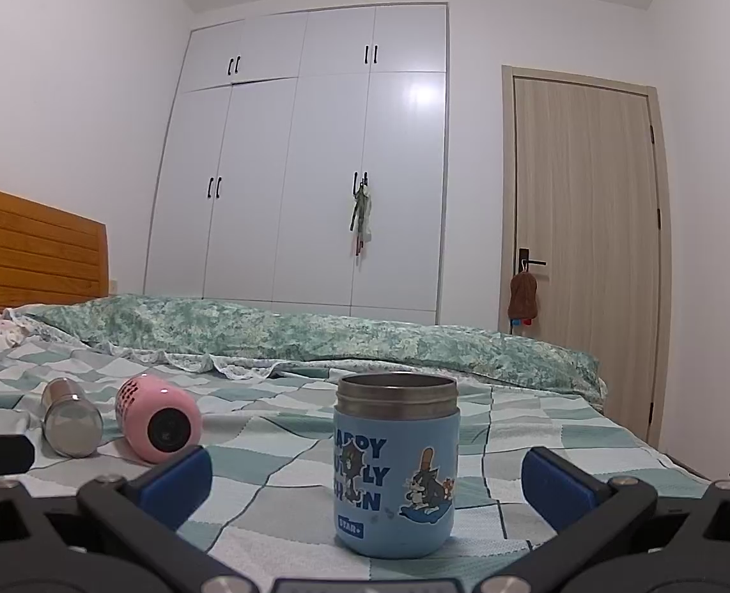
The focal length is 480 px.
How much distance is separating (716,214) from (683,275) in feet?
1.355

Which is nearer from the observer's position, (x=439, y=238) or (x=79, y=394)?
(x=79, y=394)

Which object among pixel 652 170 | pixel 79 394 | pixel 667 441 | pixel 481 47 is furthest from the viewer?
pixel 481 47

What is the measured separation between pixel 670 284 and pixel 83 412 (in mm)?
2540

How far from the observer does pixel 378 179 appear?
244.2cm

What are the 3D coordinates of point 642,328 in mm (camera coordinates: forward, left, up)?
(2118, -1407, -136)

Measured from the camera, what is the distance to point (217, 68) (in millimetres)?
2722

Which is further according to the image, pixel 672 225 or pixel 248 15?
pixel 248 15

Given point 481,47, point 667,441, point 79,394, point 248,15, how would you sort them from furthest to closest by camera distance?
point 248,15 > point 481,47 > point 667,441 > point 79,394

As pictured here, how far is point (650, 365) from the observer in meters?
2.092

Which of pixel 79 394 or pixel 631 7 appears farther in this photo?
pixel 631 7

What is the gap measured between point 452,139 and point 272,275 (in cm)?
119.1

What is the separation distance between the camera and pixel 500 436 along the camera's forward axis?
57.9cm

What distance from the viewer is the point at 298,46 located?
2621mm

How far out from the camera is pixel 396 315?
235.9 centimetres

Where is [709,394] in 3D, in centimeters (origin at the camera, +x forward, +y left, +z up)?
(165.1, -150.8, -39.5)

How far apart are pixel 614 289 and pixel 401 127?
1.391 meters

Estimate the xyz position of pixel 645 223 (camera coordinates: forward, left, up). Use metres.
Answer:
(2.162, -1.461, 0.407)

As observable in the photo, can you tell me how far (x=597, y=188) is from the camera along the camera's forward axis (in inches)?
87.69

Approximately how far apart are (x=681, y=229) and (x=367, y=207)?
1.658m

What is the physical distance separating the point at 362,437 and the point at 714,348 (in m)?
2.066

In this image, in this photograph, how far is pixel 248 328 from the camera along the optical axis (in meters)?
1.343

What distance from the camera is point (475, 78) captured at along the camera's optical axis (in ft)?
7.878
